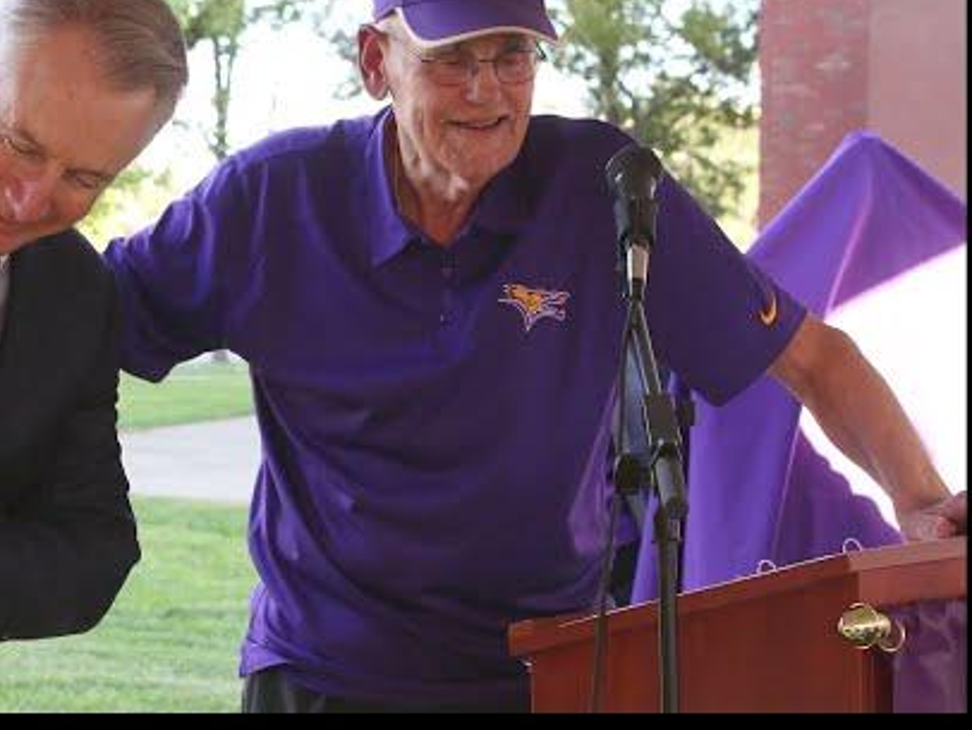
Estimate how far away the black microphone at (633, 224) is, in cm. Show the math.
Edges: (633, 143), (633, 286)
Real span across the line of sight: about 16.0 cm
Span in pixels = 286 - 143 = 143 px
Focal length: about 1870 px
Depth = focal length * real span / span in pixels = 1870 * 16.0 / 143 = 209.2 cm
